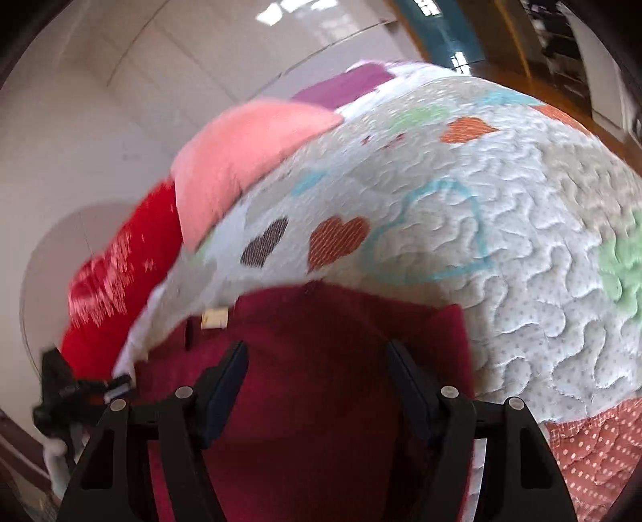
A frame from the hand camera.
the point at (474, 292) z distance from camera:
0.11m.
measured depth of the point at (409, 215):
0.17m.
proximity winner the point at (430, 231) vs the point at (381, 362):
The point at (381, 362).
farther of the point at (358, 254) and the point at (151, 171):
The point at (151, 171).
